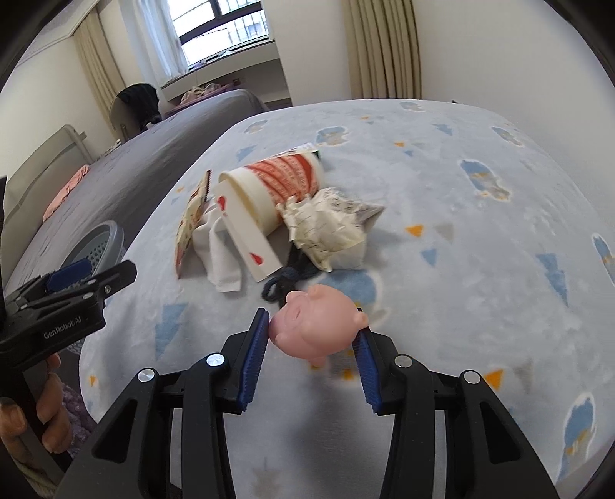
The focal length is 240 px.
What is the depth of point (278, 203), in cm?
17.7
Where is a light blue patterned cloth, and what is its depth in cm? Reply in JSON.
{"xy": [490, 271], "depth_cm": 14.4}
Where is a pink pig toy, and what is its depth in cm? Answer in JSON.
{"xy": [319, 321], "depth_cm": 9.6}
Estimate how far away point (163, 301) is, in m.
0.191
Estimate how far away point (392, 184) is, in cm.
22.8
